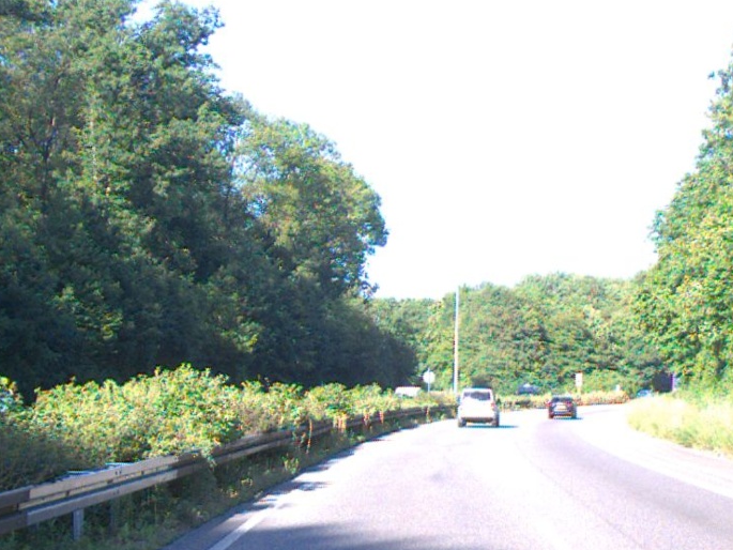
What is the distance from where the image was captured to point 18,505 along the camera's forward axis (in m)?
13.3

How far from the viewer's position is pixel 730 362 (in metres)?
77.0

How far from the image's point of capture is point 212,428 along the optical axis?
24499 mm

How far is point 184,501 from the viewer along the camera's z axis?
2207 centimetres

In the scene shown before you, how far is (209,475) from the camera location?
75.9 ft

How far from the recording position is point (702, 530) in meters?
19.9

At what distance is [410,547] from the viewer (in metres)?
17.4
